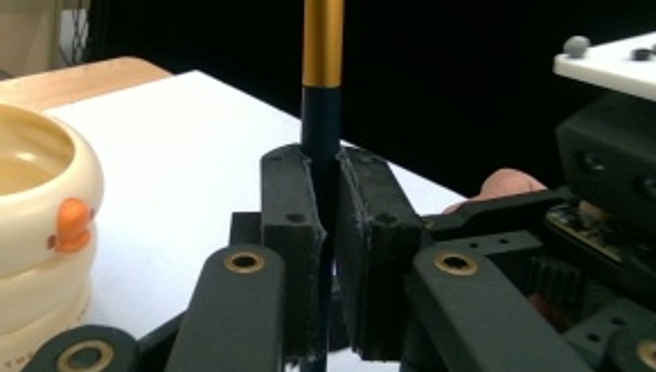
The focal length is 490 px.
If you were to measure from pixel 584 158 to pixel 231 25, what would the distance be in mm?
1195

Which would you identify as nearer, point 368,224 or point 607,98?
point 368,224

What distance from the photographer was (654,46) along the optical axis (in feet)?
0.474

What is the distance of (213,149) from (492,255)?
0.335m

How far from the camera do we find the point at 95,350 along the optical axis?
0.059 metres

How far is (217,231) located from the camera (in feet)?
1.154

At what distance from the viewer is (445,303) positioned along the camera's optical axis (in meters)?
0.068

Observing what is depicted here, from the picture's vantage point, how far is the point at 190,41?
4.271 ft

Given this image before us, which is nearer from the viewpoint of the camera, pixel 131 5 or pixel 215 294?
pixel 215 294

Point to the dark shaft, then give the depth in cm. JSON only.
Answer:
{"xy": [323, 154], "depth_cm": 9.0}

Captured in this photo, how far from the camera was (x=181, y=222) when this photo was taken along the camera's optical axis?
34.6cm

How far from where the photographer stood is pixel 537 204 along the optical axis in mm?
175

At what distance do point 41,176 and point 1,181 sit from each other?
21mm

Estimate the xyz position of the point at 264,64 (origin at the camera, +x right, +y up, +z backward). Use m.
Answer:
(-0.163, 0.307, -1.223)

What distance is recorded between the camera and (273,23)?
1.173 metres

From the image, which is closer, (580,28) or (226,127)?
(226,127)

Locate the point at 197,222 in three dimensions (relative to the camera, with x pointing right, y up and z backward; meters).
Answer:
(-0.097, -0.027, -0.352)
